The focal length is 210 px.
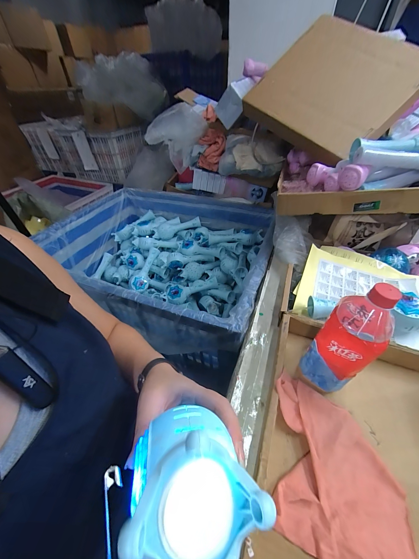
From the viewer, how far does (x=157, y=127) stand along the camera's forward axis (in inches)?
33.15

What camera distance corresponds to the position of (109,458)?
0.722 feet

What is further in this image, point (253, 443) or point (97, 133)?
point (97, 133)

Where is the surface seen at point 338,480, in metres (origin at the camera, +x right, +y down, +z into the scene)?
(0.178, 0.277, 0.295)

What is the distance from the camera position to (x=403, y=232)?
23.46 inches

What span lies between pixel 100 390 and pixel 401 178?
0.73 meters

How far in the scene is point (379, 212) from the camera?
508 millimetres

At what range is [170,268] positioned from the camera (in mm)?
945

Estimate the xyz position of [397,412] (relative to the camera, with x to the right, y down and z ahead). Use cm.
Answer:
(31.6, 22.4, 36.0)

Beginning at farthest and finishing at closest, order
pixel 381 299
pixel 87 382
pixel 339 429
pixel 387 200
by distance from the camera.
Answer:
pixel 387 200, pixel 339 429, pixel 381 299, pixel 87 382

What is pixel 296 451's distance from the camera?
322mm

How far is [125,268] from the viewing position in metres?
0.99

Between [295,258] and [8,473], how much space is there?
594 millimetres

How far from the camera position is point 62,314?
231 millimetres

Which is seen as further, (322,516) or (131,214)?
(131,214)

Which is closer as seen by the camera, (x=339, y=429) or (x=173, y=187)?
(x=339, y=429)

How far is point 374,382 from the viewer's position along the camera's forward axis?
15.54 inches

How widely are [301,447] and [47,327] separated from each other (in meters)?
0.38

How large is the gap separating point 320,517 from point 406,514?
115mm

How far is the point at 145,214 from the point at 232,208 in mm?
434

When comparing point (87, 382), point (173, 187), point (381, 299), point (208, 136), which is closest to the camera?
point (87, 382)

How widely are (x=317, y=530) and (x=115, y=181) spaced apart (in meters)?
2.26

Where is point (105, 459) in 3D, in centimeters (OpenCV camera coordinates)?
(-10.6, 18.3, 21.8)
